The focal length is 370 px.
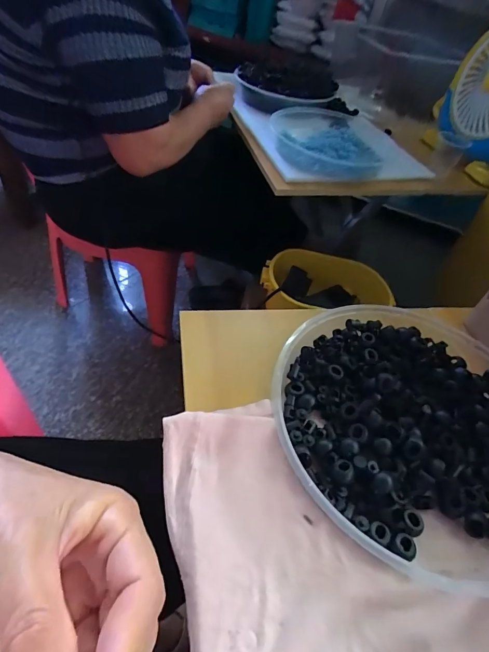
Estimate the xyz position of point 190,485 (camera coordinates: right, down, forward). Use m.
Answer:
(-0.039, 0.115, 0.265)

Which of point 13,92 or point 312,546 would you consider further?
point 13,92

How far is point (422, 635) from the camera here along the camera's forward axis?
0.728 feet

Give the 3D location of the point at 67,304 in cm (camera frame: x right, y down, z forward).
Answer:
(-50.1, -6.1, 104.0)

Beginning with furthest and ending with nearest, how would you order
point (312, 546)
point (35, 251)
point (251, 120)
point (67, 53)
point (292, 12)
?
1. point (292, 12)
2. point (35, 251)
3. point (251, 120)
4. point (67, 53)
5. point (312, 546)

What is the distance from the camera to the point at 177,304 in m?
1.18

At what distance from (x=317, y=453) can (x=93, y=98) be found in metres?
0.53

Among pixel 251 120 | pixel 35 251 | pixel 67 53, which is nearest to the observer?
pixel 67 53

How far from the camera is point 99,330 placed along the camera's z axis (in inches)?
39.31

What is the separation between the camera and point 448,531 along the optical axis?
0.888 ft

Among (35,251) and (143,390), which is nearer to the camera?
(143,390)

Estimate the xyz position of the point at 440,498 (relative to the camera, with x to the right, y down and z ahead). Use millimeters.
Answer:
(149, 131, 280)

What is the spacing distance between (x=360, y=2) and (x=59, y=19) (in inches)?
53.18

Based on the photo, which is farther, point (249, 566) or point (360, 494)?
point (360, 494)

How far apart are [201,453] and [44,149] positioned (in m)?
0.56

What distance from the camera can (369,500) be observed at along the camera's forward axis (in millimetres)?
265

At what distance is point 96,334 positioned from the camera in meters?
0.99

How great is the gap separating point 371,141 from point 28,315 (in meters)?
0.95

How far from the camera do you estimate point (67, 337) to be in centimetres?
97.2

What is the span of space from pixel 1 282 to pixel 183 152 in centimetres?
77.0

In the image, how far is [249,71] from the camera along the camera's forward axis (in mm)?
808

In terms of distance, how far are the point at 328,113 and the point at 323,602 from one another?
0.85 m

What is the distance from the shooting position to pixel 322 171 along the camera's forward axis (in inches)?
25.40
